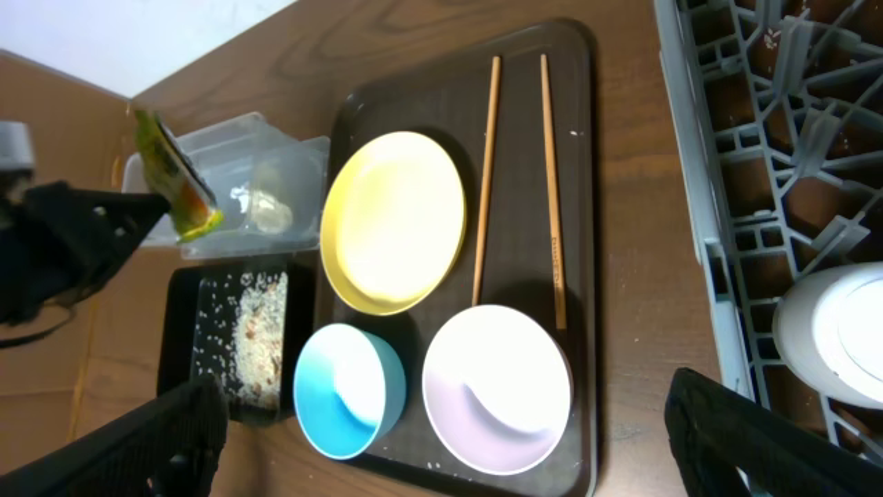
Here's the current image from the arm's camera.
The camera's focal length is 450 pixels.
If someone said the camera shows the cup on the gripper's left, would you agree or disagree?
Agree
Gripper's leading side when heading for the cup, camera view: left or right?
Left
